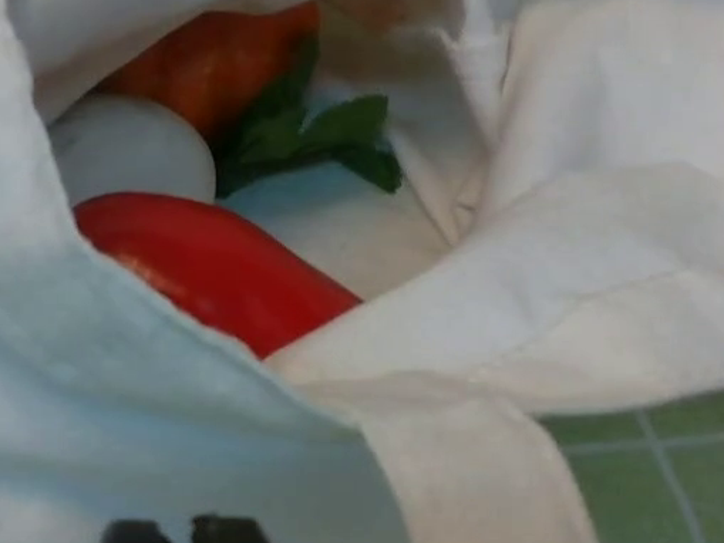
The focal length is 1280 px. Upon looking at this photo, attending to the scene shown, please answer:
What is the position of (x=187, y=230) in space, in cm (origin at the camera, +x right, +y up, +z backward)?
(-3.7, 0.9, -27.2)

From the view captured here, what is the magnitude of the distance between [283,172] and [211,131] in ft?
0.131

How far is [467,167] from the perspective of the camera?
1.195 feet

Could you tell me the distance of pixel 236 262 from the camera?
10.55 inches

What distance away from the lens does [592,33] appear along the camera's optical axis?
30.4 cm

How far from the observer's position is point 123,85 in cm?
32.0

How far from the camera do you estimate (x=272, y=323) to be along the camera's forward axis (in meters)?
0.260

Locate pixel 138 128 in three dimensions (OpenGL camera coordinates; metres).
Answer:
(-0.054, 0.035, -0.310)

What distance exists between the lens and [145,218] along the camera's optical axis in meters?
0.273

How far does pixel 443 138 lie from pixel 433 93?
0.043 ft

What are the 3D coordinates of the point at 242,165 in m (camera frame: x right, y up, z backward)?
(-0.033, 0.029, -0.354)

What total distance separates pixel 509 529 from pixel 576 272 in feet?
0.216

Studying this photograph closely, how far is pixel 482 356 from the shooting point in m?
0.235

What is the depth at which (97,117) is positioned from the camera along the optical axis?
309mm

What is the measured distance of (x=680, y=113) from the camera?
28.6 cm
